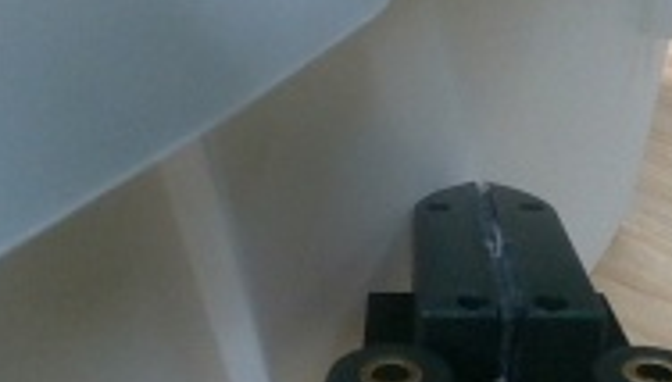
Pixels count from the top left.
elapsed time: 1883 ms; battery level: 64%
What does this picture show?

It shows a close view of a black gripper in front of smooth, pale grey surfaces, with a bit of light wood-look surface at the right edge.

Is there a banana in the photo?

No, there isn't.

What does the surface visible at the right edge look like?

It looks like light brown wood.

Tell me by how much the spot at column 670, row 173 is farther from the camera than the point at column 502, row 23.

11.8 cm.

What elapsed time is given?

The elapsed time is 1883 ms.

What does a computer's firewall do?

A firewall monitors network traffic and blocks connections that its rules don't allow.

